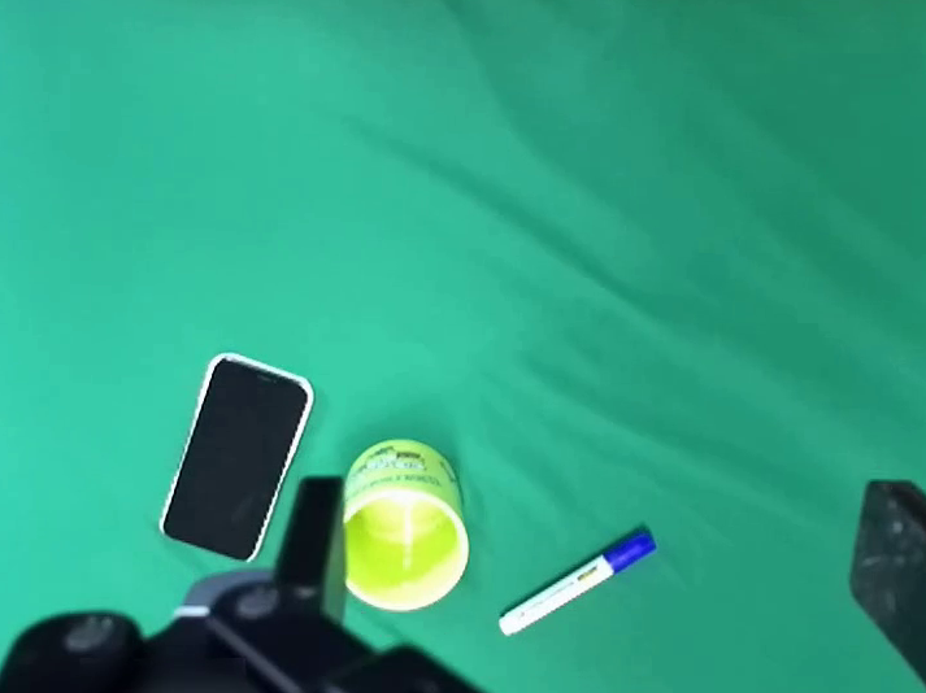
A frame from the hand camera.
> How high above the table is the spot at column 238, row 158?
It's 0.000 m up.
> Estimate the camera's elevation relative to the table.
It's 0.648 m up.
